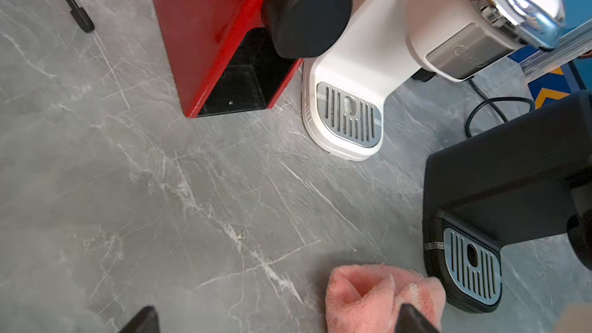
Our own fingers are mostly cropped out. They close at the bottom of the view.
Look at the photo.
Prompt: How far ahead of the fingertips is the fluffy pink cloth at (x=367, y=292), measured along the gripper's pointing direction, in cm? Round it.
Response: Measured along the approach axis, the fingertips are short of the fluffy pink cloth at (x=367, y=292) by 13 cm.

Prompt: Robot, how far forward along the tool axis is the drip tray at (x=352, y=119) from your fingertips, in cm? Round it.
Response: The along-axis distance from the fingertips to the drip tray at (x=352, y=119) works out to 30 cm.

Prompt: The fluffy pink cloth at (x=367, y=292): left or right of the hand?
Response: The fluffy pink cloth at (x=367, y=292) is positioned to the gripper's right.

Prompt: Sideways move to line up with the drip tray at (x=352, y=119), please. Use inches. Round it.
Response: To line the gripper up with the drip tray at (x=352, y=119), it needs to move 4 in to the right.

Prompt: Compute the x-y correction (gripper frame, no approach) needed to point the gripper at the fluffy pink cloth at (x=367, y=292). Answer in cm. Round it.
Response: The sideways and vertical offset from the gripper's axis to the fluffy pink cloth at (x=367, y=292) is 8 cm to the right and 15 cm down.

